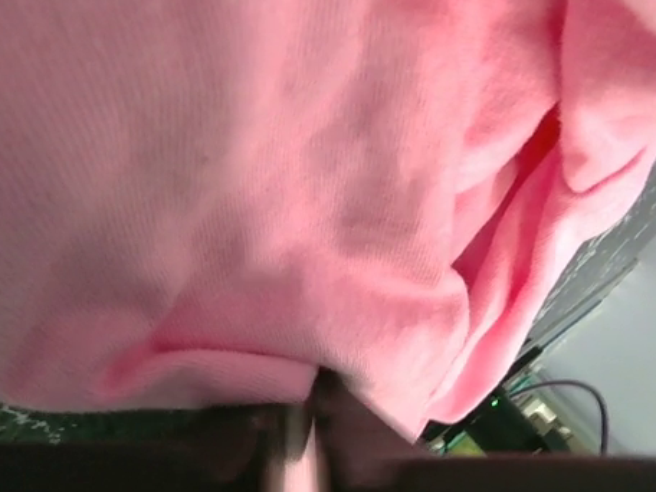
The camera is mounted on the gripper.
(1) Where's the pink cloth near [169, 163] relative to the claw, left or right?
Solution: left
